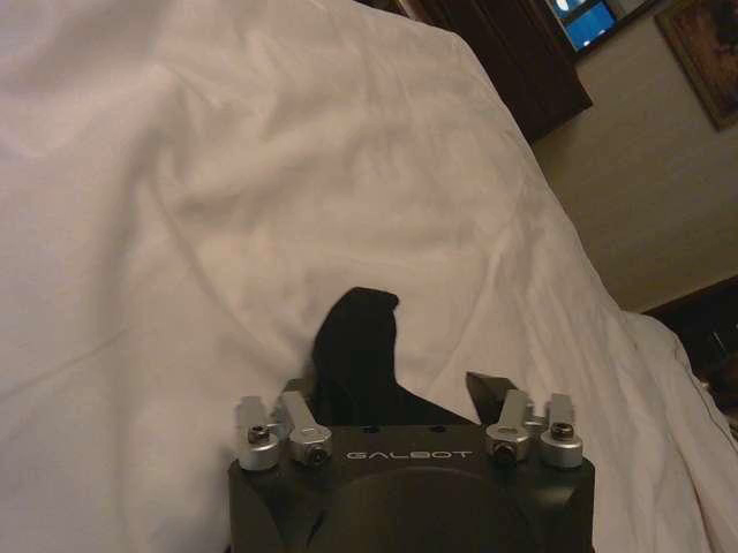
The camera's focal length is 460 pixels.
depth gap the spot at pixel (550, 198) vs the spot at pixel (62, 388) (inches) = 42
the spot at pixel (416, 214) camera range (inches) = 16
the spot at pixel (684, 452) z-depth (inches) = 37
the spot at pixel (498, 277) camera distance (inches) = 19
the spot at pixel (378, 202) depth value (inches) = 14
distance camera to the spot at pixel (602, 98) (inches) = 110
range the spot at pixel (684, 452) to the spot at pixel (602, 98) (inches) = 99
